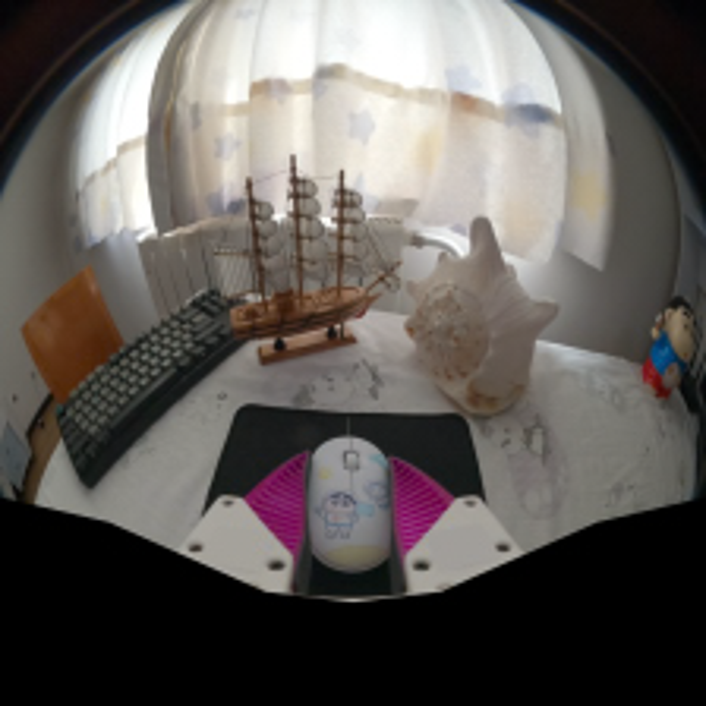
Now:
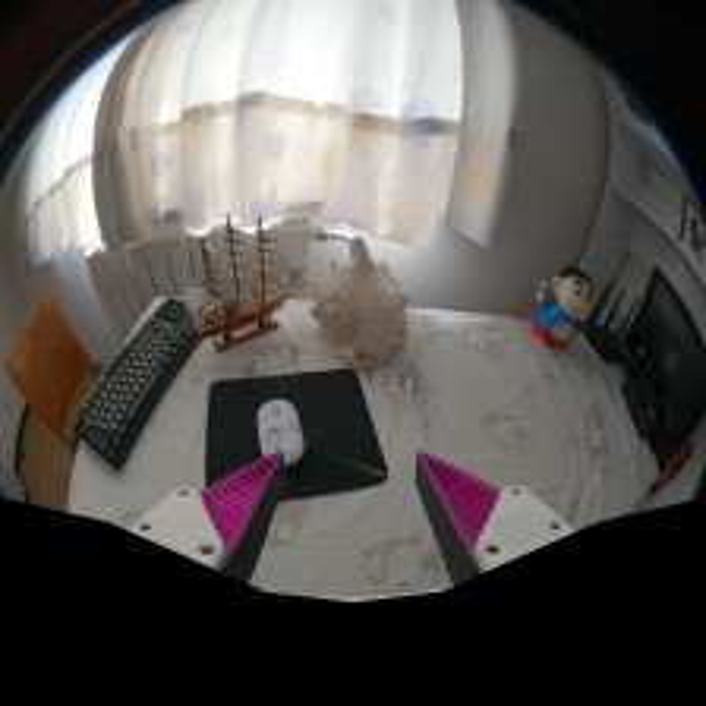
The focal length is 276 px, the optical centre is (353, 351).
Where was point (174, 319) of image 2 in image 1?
[212, 313]
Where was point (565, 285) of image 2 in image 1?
[676, 317]
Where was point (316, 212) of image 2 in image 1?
[410, 213]
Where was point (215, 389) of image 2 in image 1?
[242, 417]
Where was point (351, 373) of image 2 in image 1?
[461, 421]
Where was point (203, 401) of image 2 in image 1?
[221, 431]
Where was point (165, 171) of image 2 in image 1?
[232, 155]
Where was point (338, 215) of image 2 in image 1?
[439, 214]
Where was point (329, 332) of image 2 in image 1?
[431, 356]
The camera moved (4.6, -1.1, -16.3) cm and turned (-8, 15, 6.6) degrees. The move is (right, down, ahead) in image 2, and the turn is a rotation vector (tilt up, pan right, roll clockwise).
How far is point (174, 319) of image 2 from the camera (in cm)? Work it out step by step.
Match in image 1: (212, 313)
Lens distortion: too large to triangulate
Estimated depth ~ 44.9 cm
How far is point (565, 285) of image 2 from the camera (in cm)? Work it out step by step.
Match in image 1: (676, 317)
Lens distortion: too large to triangulate
Estimated depth ~ 48.6 cm
